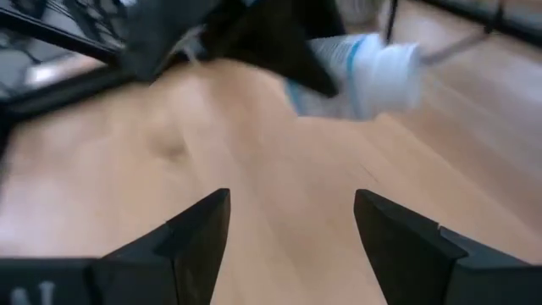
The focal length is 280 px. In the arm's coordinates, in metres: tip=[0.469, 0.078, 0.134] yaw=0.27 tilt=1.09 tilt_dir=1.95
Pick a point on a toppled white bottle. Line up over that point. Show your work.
Toppled white bottle: pixel (373, 69)
Spot straight below the gripper: (318, 297)
Offset right in the image ≈ 0.049 m
Offset up in the image ≈ 0.078 m
Image right, in the arm's axes = (cos(yaw), sin(yaw)) = (cos(0.27), sin(0.27)) = (0.964, 0.267)
Image up, in the arm's axes = (-sin(yaw), cos(yaw)) = (-0.267, 0.964)
Move = offset right * image right + offset up * image up = 0.049 * (0.964, 0.267) + 0.078 * (-0.267, 0.964) = (0.026, 0.088) m
Target = tip + move = (0.469, 0.078) + (0.026, 0.088) = (0.495, 0.166) m
Distance to move = sqrt(0.026^2 + 0.088^2) = 0.092 m
Lined up before the move (within 0.02 m)? 0.092 >= 0.02, so no
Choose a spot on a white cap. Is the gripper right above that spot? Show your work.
White cap: pixel (394, 80)
Spot straight below the gripper: (318, 297)
Offset right in the image ≈ 0.057 m
Offset up in the image ≈ 0.070 m
Image right, in the arm's axes = (cos(yaw), sin(yaw)) = (cos(0.27), sin(0.27)) = (0.964, 0.267)
Image up, in the arm's axes = (-sin(yaw), cos(yaw)) = (-0.267, 0.964)
Move = offset right * image right + offset up * image up = 0.057 * (0.964, 0.267) + 0.070 * (-0.267, 0.964) = (0.036, 0.083) m
Target = tip + move = (0.469, 0.078) + (0.036, 0.083) = (0.505, 0.161) m
Distance to move = sqrt(0.036^2 + 0.083^2) = 0.090 m
Lined up (within 0.02 m)? 0.090 >= 0.02, so no
